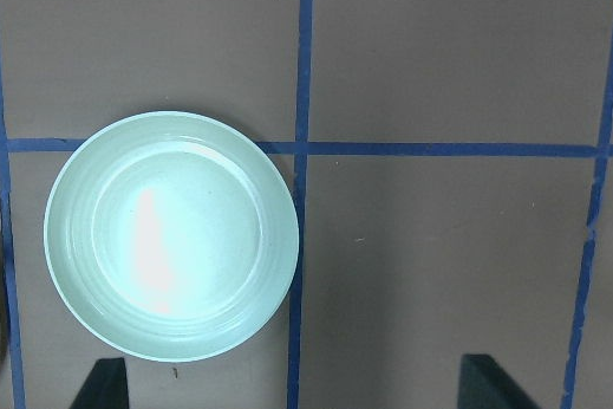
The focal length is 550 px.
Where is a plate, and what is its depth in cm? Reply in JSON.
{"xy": [170, 226], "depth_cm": 44.3}
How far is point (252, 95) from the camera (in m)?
0.428
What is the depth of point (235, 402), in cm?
47.9
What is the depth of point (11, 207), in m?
0.446
